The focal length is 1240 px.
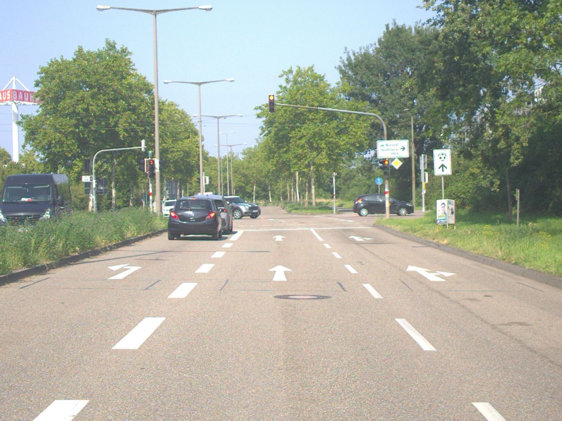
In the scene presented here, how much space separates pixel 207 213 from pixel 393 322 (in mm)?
26603

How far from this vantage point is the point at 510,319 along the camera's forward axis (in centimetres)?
1524

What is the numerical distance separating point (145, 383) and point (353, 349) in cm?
286

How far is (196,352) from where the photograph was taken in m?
11.9

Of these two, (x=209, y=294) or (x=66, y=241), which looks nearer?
(x=209, y=294)

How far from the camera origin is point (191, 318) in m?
15.0

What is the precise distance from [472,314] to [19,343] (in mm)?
6138

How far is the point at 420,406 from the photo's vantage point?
903 centimetres

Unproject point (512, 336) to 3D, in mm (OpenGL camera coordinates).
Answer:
(2454, -1329, -13140)

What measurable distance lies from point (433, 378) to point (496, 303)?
24.3 feet

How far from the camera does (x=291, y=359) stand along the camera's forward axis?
1139cm

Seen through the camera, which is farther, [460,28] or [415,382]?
[460,28]

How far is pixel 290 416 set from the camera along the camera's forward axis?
337 inches

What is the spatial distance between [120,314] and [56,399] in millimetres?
6362

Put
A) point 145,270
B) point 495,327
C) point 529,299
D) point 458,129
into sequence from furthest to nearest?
point 458,129 > point 145,270 > point 529,299 > point 495,327

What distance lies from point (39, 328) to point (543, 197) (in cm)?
3989

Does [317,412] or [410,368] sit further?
[410,368]

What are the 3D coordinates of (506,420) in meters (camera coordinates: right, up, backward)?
(1.54, -1.42, -8.44)

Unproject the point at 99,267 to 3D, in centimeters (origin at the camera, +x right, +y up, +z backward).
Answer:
(-371, -115, -2521)

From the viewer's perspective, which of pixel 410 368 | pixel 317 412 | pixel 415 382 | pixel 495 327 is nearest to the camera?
pixel 317 412

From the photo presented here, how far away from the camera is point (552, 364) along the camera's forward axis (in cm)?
1118

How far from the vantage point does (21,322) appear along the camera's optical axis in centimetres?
1454

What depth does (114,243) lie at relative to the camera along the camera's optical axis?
32314mm
